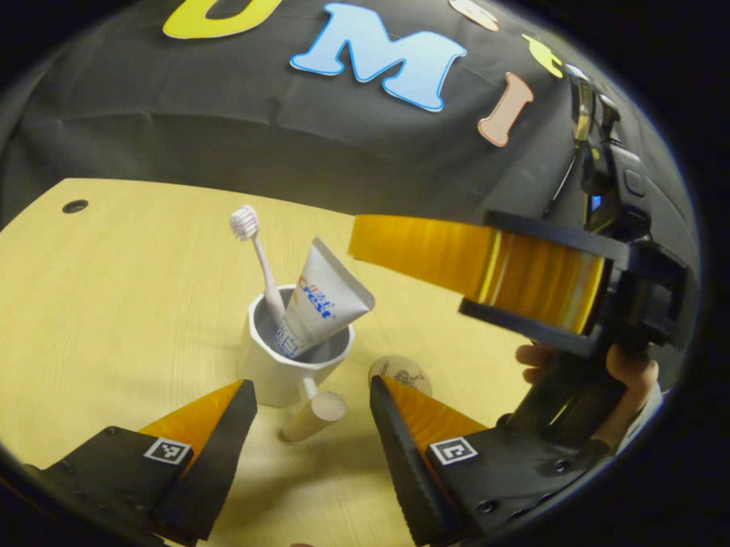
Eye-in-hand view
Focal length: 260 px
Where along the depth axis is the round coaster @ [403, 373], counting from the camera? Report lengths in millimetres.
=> 325
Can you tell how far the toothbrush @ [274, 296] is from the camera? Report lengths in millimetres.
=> 169
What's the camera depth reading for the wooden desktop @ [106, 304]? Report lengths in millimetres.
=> 178
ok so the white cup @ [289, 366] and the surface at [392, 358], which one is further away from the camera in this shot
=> surface at [392, 358]
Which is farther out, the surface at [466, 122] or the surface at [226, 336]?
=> surface at [466, 122]
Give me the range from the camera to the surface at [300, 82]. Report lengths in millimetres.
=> 366
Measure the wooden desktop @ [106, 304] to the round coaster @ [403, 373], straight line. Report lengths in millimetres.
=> 389
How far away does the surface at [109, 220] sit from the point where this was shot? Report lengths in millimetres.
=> 261
